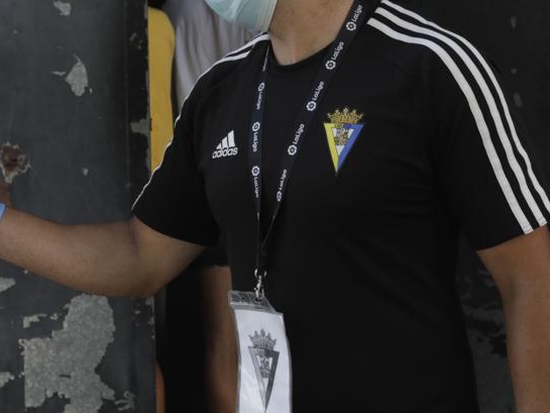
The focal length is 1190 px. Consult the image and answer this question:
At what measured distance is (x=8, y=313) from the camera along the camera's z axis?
3431 mm

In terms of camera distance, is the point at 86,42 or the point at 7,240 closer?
the point at 7,240

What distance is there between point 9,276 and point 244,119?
5.26 ft

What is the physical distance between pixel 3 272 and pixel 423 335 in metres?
1.85

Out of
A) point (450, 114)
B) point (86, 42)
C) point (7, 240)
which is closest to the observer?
point (450, 114)

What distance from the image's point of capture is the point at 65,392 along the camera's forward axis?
3.45 meters

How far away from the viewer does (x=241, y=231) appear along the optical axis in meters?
1.99

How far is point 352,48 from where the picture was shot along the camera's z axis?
1935mm

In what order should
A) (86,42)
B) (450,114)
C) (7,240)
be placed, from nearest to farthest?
(450,114), (7,240), (86,42)

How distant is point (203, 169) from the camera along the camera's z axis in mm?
2096

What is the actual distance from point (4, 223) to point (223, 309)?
167 cm

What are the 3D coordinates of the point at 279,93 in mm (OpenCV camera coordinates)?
(7, -190, 1986)

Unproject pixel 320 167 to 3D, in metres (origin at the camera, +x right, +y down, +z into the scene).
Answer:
(0.07, -0.06, 1.86)

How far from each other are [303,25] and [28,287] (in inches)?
66.1

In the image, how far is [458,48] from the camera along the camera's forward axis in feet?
6.13

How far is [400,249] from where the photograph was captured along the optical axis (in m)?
1.86

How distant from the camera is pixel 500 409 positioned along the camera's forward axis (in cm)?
367

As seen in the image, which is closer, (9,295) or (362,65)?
(362,65)

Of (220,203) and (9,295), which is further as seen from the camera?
(9,295)

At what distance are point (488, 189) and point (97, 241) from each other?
2.74 feet

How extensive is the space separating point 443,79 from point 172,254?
2.28ft

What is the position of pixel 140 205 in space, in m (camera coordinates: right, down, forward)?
(-0.25, 0.00, 2.26)

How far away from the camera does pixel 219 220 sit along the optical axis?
2063mm
